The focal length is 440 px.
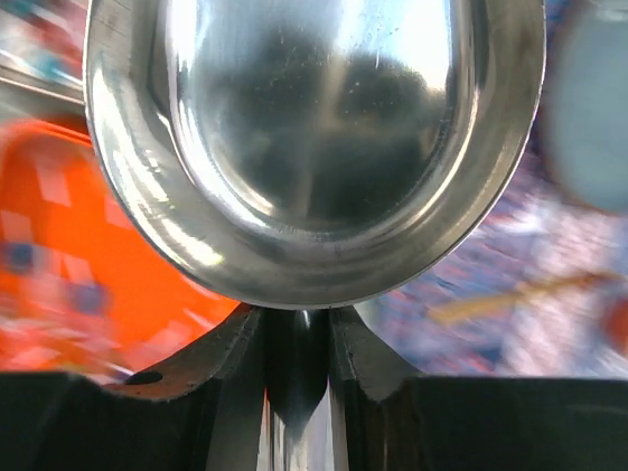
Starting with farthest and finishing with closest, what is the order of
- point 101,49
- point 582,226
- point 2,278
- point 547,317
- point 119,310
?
point 547,317
point 582,226
point 119,310
point 2,278
point 101,49

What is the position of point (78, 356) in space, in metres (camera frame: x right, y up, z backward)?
(-0.160, -0.082, -0.296)

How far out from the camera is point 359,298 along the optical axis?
0.112 meters

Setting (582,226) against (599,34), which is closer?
(599,34)

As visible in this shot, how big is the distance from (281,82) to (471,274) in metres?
0.308

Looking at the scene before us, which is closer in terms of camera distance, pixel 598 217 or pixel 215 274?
pixel 215 274

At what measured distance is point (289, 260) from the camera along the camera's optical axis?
0.120 metres

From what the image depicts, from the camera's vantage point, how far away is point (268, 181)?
0.411 ft

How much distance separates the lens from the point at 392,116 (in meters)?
0.122

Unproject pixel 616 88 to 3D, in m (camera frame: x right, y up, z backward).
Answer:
(0.239, 0.116, -0.346)

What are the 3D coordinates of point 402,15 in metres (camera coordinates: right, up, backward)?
(0.024, 0.060, -0.120)

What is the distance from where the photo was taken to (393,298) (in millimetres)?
349

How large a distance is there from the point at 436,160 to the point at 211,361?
0.262 feet

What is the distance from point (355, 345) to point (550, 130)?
0.297 meters

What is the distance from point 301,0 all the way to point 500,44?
0.055 m

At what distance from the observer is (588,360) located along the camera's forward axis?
48.2 centimetres

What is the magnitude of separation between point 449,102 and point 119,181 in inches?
3.60

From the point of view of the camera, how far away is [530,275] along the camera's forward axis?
15.94 inches

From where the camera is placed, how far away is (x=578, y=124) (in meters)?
0.345

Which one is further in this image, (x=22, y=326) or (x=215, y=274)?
(x=22, y=326)

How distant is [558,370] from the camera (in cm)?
47.4

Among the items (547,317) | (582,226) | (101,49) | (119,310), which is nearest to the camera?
(101,49)

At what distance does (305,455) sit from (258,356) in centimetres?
3.1
